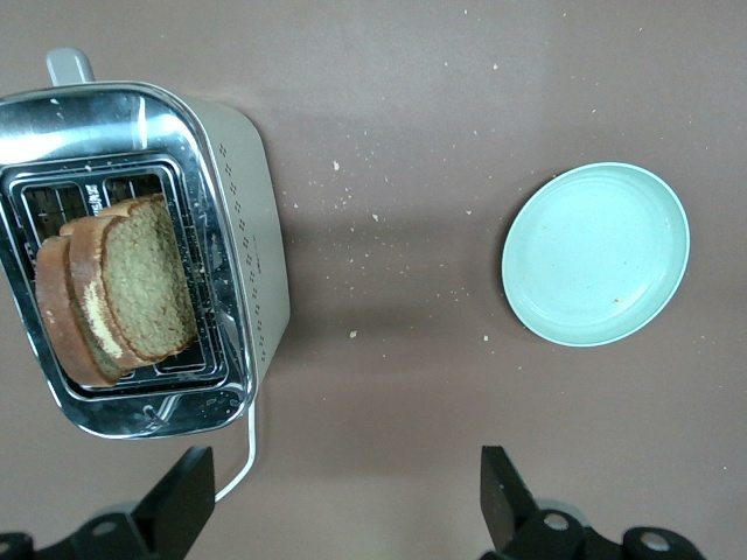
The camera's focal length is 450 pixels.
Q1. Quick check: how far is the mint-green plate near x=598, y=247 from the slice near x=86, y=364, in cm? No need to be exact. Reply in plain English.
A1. It's about 48 cm.

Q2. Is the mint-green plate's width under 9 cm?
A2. No

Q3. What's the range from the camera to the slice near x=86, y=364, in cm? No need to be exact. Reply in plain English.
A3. It's 27 cm away.

